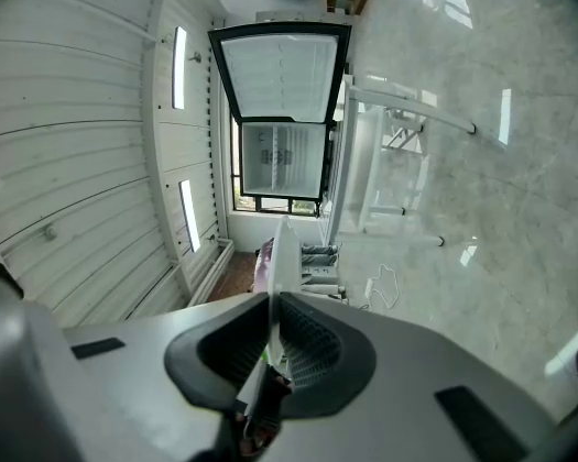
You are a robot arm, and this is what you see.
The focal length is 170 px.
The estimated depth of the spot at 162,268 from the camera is two hundred twenty-eight centimetres.
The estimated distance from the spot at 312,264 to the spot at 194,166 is three hundred thirteen centimetres.
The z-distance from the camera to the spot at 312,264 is three hundred fifty centimetres.
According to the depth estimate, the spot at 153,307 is two hundred two centimetres from the camera.
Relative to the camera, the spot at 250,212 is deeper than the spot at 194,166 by one hundred forty-two centimetres.
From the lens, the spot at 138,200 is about one hundred sixty-five centimetres away.
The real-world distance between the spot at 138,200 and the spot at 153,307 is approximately one hundred sixty-four centimetres.
